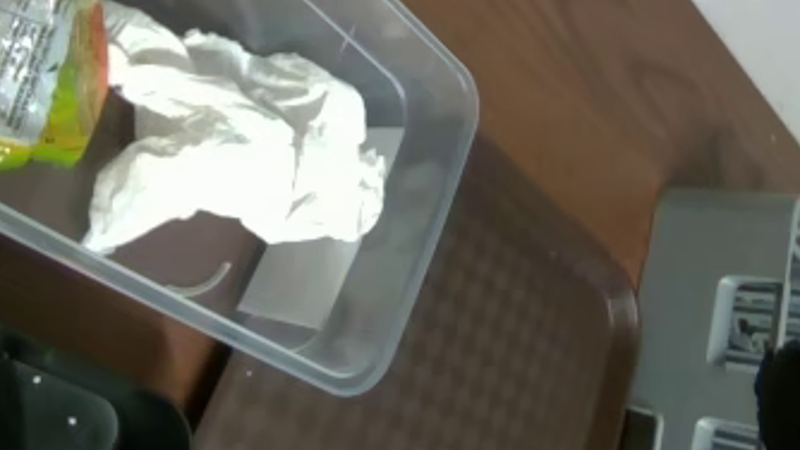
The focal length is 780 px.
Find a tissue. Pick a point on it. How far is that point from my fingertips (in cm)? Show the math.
Where the fingertips would meet: at (378, 384), depth ≈ 9.5 cm
Tissue: at (250, 154), depth ≈ 28.5 cm
Forward = object depth − fingertip depth = 28.5 − 9.5 = 19.0 cm
Right of the fingertips ≈ -4.9 cm
Down from the fingertips ≈ -1.7 cm
Distance = √(forward² + right² + down²) = √(19.0² + (-4.9)² + (-1.7)²) = 19.7 cm
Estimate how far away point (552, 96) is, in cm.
51.5
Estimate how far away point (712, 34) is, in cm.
68.1
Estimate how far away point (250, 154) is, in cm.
28.5
